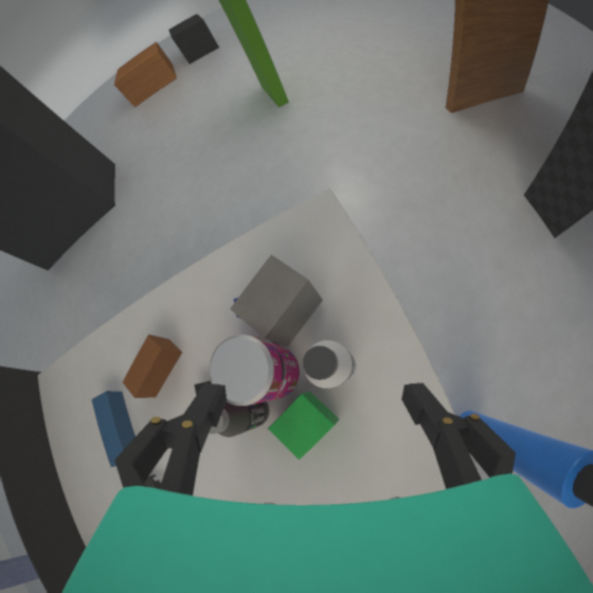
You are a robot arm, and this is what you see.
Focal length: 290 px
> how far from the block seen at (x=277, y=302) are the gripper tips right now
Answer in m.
About 0.175 metres
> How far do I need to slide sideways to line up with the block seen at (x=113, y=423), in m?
Left by 0.318 metres
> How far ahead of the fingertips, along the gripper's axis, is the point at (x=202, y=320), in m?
About 0.282 metres
